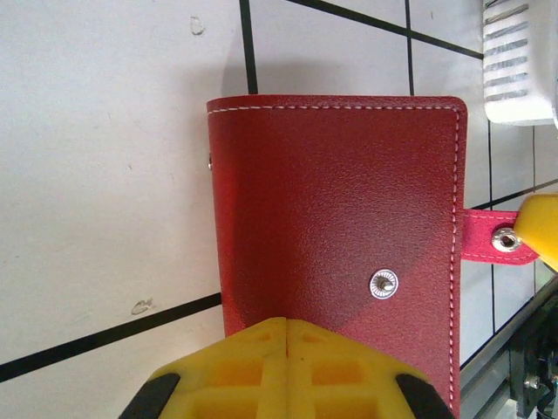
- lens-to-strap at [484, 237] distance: 130 mm.
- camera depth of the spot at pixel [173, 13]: 97 mm.
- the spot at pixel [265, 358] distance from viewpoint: 70 mm.
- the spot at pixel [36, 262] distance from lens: 79 mm.
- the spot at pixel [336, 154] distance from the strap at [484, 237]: 78 mm.
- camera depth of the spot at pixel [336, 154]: 92 mm.
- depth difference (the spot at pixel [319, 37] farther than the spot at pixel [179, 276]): 32 mm.
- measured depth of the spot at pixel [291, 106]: 88 mm.
